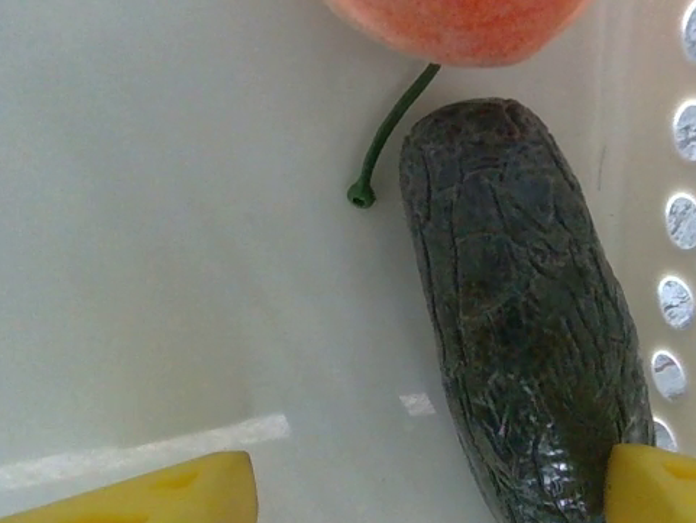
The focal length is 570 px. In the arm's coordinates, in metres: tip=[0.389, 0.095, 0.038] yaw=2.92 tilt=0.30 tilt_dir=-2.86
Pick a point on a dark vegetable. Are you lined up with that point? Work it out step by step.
Dark vegetable: at (524, 349)
Where the gripper would land: (402, 410)
Error right in the picture ≈ 0.012 m
Error up in the picture ≈ 0.026 m
Picture right, in the arm's axes = (cos(yaw), sin(yaw)) = (cos(2.92), sin(2.92)) = (-0.976, 0.220)
Picture up, in the arm's axes = (-sin(yaw), cos(yaw)) = (-0.220, -0.976)
Move = error right * picture right + error up * picture up = 0.012 * (-0.976, 0.220) + 0.026 * (-0.220, -0.976) = (-0.017, -0.023) m
New position = tip + move = (0.389, 0.095) + (-0.017, -0.023) = (0.372, 0.072) m
Length of the move = sqrt((-0.017)^2 + (-0.023)^2) = 0.029 m
Lined up (within 0.02 m)? 0.029 >= 0.02, so no
